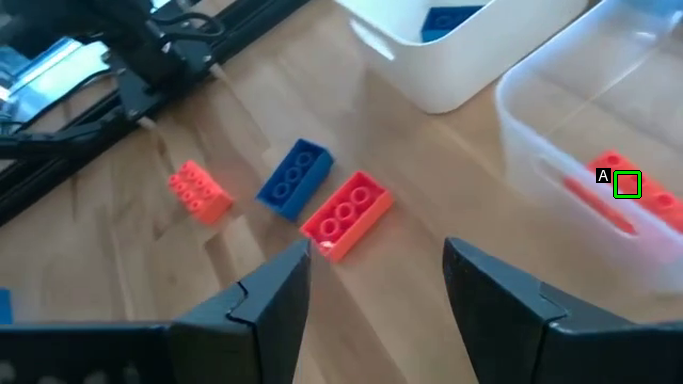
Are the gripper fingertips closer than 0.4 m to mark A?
yes
